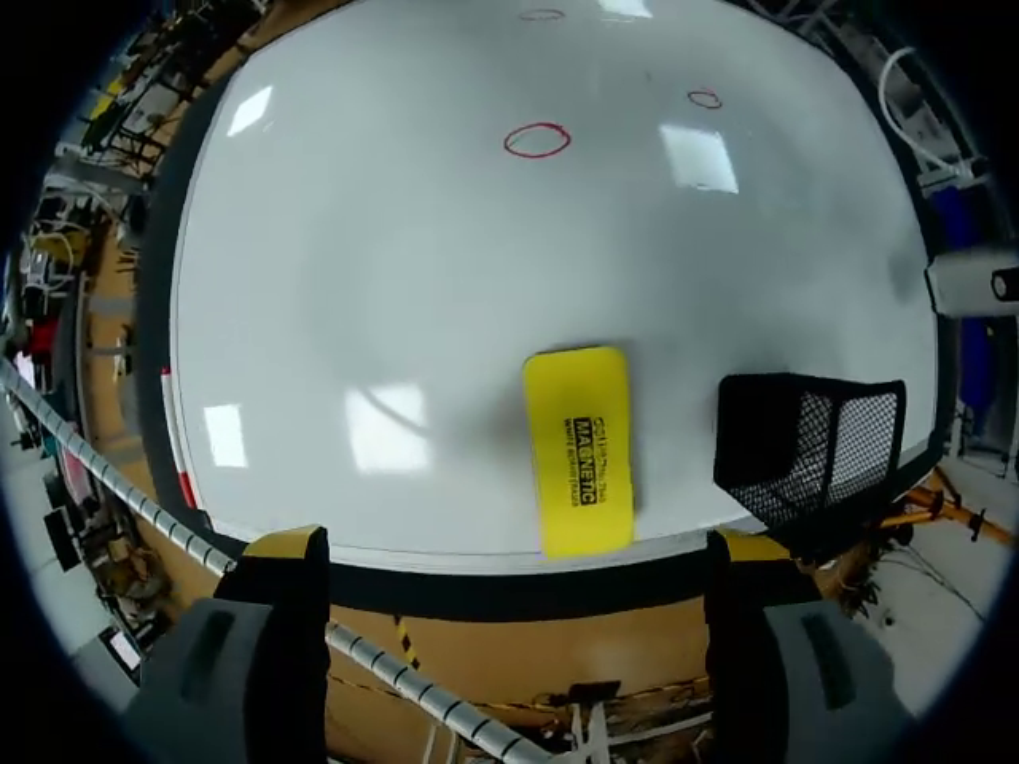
How wide is the yellow eraser from the gripper's point of view (cm)? Tell me briefly.
=> I'd say 4.8 cm.
Tell me how far into the scene the yellow eraser sits, measured from the camera. Answer in cm. Tell me briefly.
=> Depth: 15.6 cm.
